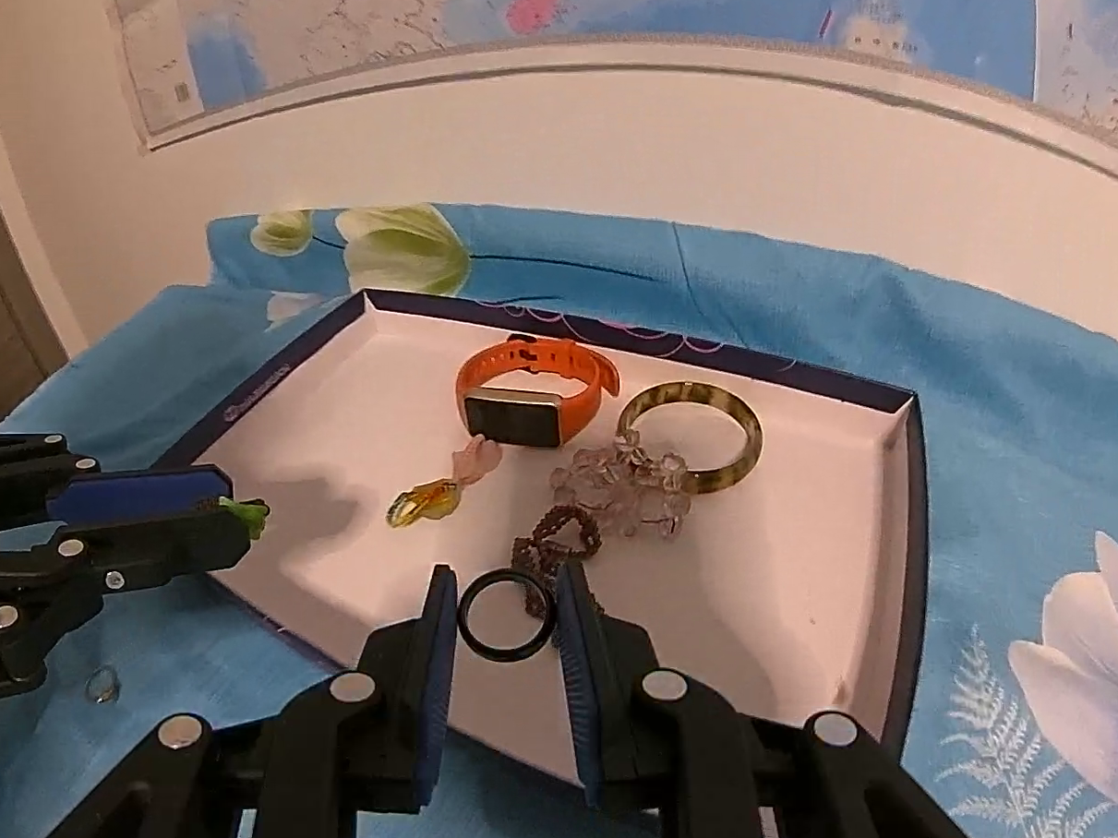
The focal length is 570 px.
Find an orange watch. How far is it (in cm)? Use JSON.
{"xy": [511, 417], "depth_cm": 23.3}
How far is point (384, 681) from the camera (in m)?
0.083
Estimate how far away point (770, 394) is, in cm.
22.7
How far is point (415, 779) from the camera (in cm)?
6.7
